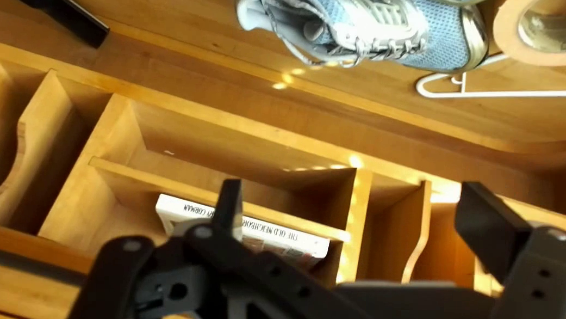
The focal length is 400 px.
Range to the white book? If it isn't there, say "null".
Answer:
approximately 15.9 inches
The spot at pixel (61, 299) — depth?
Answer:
approximately 11.2 inches
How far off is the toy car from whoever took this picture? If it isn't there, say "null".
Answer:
null
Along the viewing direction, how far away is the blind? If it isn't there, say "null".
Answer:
null
